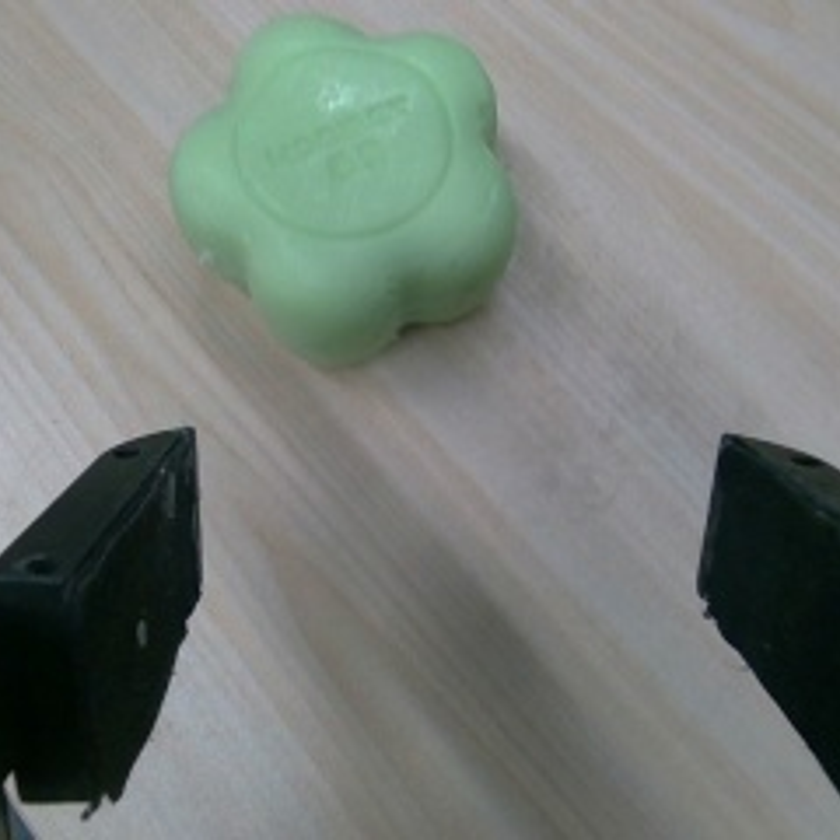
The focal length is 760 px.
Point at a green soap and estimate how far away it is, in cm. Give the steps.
Pixel: (344, 204)
Opposite edges: (179, 217), (496, 156)
Size in the image = sqrt((496 - 179)**2 + (217 - 156)**2) = 323 px
True size ~ 5.8 cm
Distance from the camera = focal length * true size / size in the image = 760 * 5.8 / 323 = 13.6 cm
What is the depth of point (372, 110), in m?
0.135
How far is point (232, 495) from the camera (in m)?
0.156
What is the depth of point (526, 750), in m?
0.145
